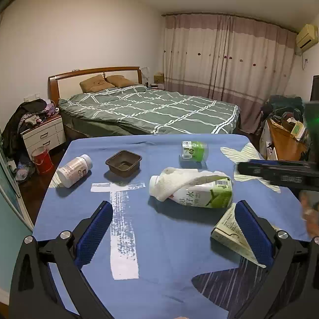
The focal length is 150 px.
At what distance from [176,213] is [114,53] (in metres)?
2.882

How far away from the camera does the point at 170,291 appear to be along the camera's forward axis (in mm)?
141

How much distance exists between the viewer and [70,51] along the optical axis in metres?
1.503

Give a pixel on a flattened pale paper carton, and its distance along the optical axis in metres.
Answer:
(229, 233), 0.188 metres

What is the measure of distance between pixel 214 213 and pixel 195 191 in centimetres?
6.8

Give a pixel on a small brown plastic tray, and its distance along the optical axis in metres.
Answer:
(123, 163), 0.374 metres

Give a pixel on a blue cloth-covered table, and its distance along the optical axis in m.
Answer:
[163,245], 0.205 m

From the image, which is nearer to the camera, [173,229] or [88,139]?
[173,229]

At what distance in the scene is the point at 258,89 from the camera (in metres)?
2.208

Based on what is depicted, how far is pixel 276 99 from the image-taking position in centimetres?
178.2

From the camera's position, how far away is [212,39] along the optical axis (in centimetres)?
220.1

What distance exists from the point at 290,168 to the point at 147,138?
38.9cm

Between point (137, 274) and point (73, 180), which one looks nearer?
point (137, 274)

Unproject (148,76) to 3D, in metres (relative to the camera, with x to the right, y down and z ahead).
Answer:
(-0.272, -1.917, 3.115)

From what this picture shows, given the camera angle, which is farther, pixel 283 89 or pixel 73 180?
pixel 283 89

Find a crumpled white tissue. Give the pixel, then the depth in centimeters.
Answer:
(185,179), 25.6 centimeters

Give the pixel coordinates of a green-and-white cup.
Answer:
(194, 151)

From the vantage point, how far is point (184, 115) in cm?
131.6

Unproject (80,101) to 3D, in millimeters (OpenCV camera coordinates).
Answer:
(-1027, -743, 1644)

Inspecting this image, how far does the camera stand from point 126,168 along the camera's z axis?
0.351 meters

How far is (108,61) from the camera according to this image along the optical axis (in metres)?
2.121

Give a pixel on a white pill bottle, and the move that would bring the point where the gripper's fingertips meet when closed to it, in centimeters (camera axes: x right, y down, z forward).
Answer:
[74, 170], offset (-19.3, -1.3, 15.8)

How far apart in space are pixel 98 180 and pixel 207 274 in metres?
0.284
